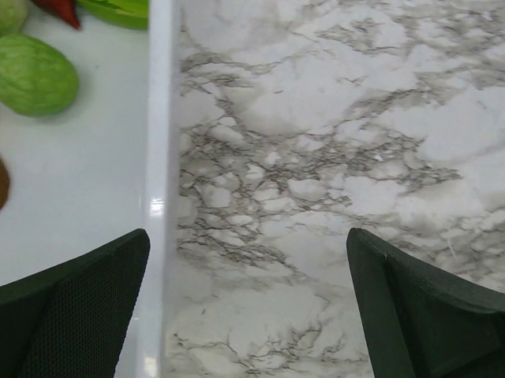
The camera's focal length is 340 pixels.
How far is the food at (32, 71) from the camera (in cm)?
31.3
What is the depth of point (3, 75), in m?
0.291
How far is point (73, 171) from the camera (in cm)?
35.5
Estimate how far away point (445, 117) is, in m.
0.364
